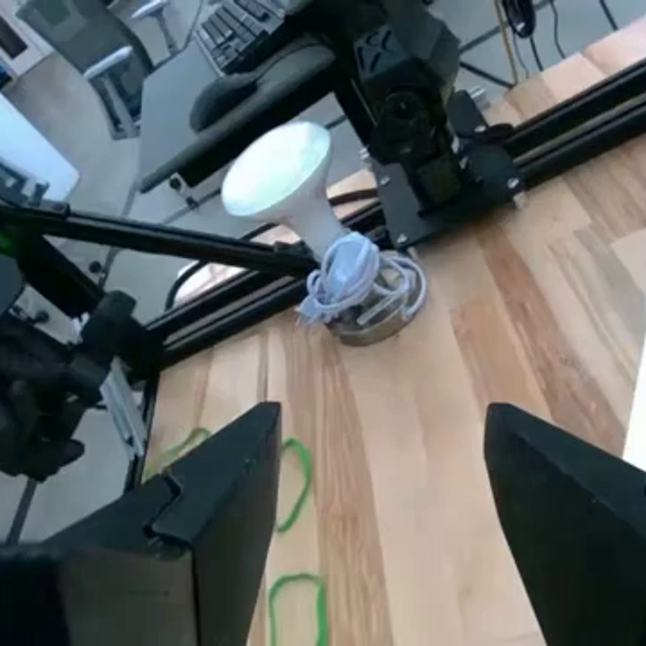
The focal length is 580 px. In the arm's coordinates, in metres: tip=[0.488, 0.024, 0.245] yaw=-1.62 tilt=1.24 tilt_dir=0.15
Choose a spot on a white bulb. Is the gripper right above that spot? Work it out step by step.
White bulb: at (291, 180)
Spot straight below the gripper: below the image
Error right in the image: about -0.090 m
Error up in the image: about 0.304 m
Image right, in the arm's axes = (cos(yaw), sin(yaw)) = (cos(-1.62), sin(-1.62)) = (-0.049, -0.999)
Image up, in the arm's axes = (-sin(yaw), cos(yaw)) = (0.999, -0.049)
Move = error right * image right + error up * image up = -0.090 * (-0.049, -0.999) + 0.304 * (0.999, -0.049) = (0.308, 0.075) m
New position = tip + move = (0.488, 0.024) + (0.308, 0.075) = (0.796, 0.099) m
Distance to move = sqrt(0.308^2 + 0.075^2) = 0.317 m
Lined up (within 0.02 m)? 0.317 >= 0.02, so no
